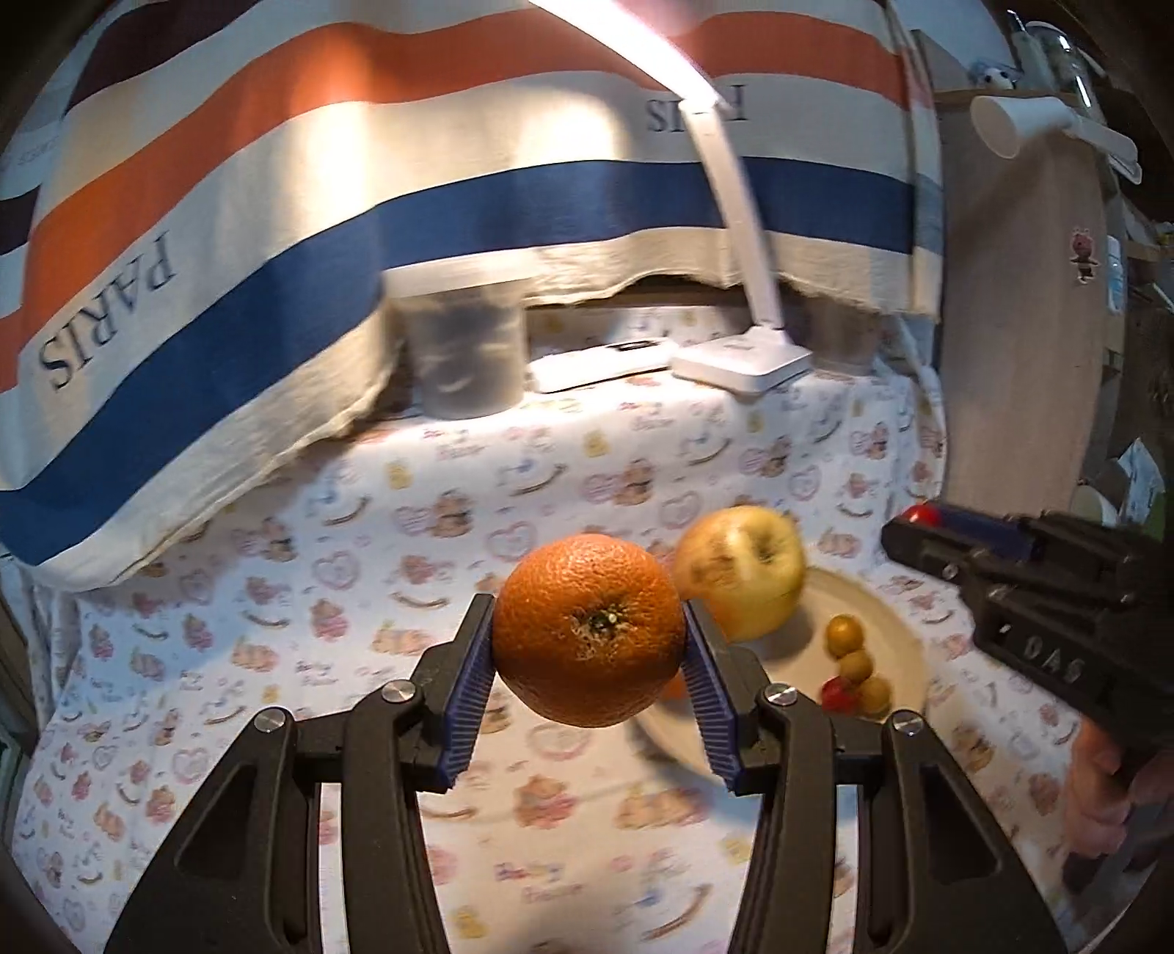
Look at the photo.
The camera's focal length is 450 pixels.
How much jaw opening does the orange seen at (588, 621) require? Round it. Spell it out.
Four centimetres

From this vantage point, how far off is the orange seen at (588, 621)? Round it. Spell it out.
Ten centimetres

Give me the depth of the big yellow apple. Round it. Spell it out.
Twenty-five centimetres

